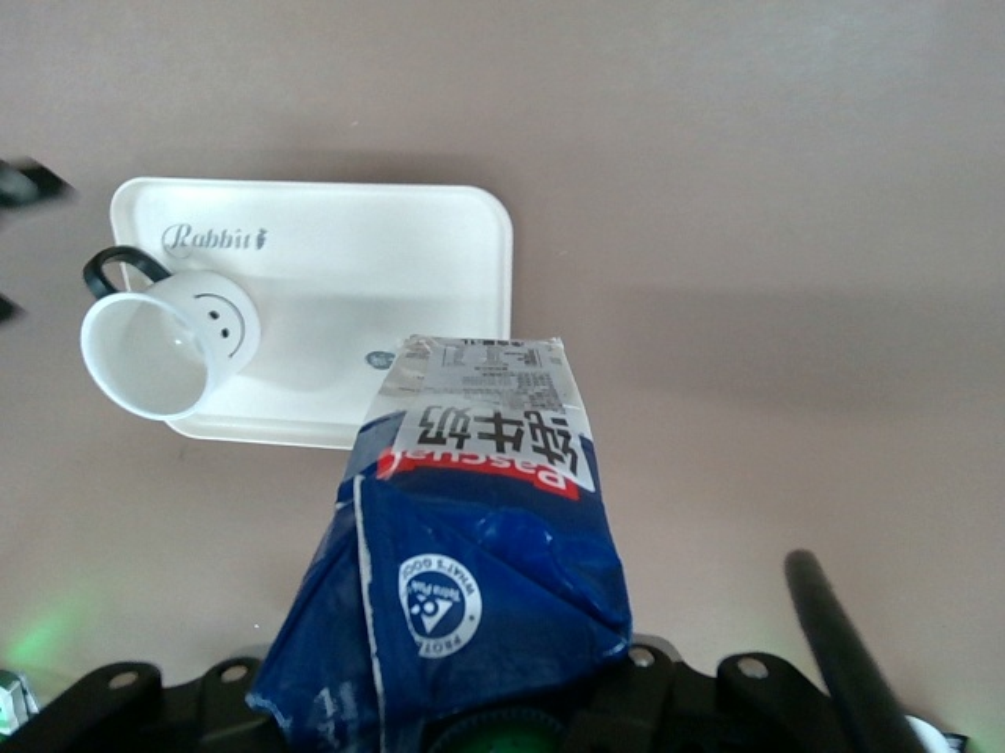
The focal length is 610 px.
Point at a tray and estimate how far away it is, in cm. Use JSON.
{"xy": [350, 267], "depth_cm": 46.1}
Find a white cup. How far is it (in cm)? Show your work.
Location: (162, 345)
Opposite edges: (137, 415), (182, 271)
Apparent span = sqrt((182 - 137)^2 + (415 - 271)^2) = 151 px
Physical span: about 10.9 cm
Distance = focal length * physical span / apparent span = 610 * 10.9 / 151 = 44.0 cm
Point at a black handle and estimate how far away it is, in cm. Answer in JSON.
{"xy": [131, 254], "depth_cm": 44.7}
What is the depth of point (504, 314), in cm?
46.4
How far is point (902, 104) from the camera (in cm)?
38.7
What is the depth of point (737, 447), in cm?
49.5
